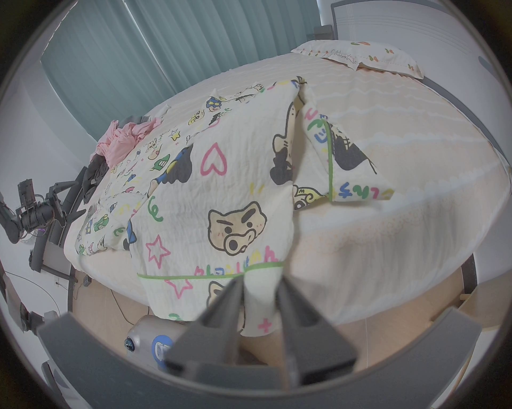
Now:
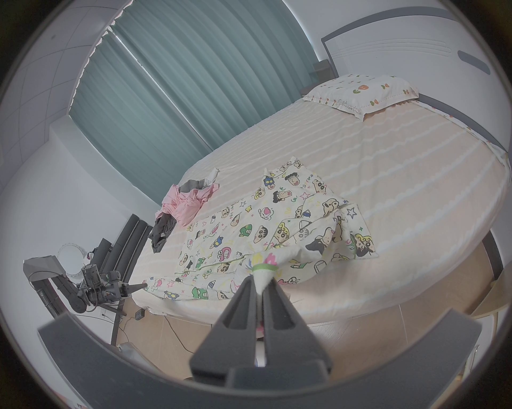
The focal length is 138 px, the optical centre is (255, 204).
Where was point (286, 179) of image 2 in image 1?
[237, 100]
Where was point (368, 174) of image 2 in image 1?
[359, 103]
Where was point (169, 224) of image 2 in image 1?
[102, 168]
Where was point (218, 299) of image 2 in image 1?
[105, 262]
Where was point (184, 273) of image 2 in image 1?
[90, 224]
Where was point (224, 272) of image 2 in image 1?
[114, 221]
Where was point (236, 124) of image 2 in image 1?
[210, 68]
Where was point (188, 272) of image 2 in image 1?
[92, 222]
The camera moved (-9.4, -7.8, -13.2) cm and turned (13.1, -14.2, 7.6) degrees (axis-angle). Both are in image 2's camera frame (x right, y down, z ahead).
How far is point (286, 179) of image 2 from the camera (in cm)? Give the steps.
Same point in image 1: (237, 100)
Lens distortion: too large to triangulate
Estimated depth ≈ 43.5 cm
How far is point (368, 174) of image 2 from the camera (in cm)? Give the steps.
Same point in image 1: (359, 103)
Lens distortion: too large to triangulate
Estimated depth ≈ 28.5 cm
